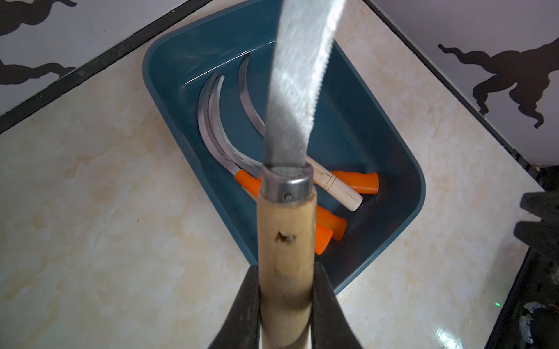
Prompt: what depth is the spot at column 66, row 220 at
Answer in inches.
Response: 9.4 in

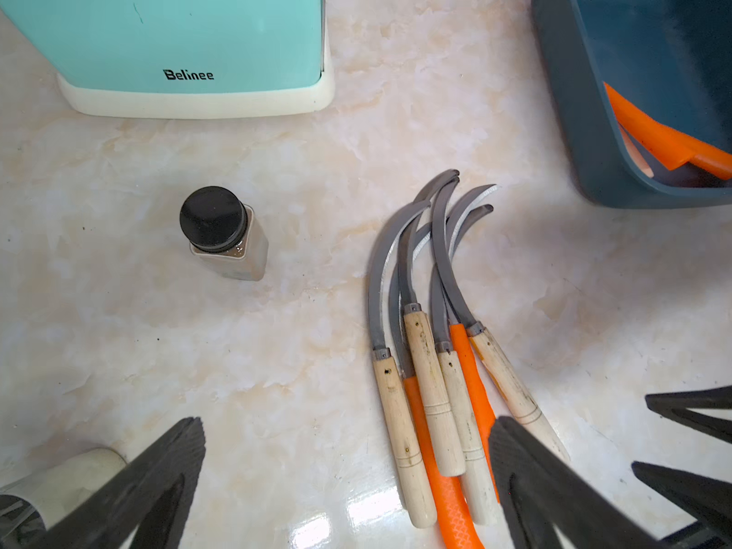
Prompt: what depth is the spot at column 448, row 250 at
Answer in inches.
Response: 13.0 in

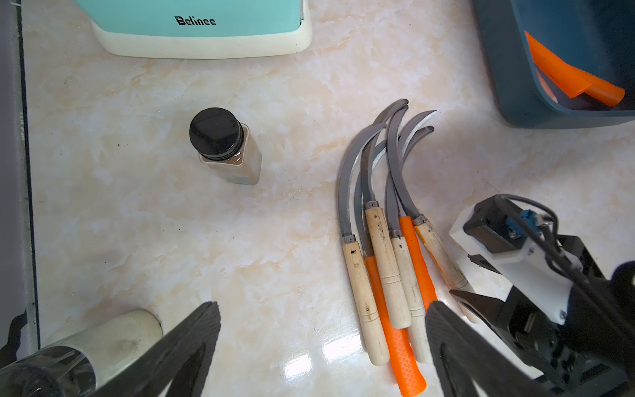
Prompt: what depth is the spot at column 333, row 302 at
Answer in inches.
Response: 10.6 in

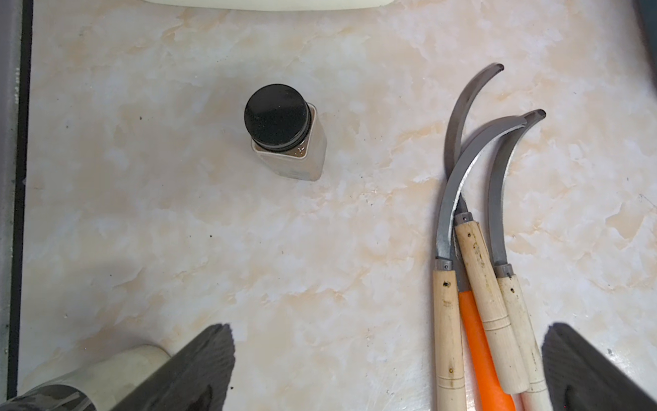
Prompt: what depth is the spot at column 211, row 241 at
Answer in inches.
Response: 12.7 in

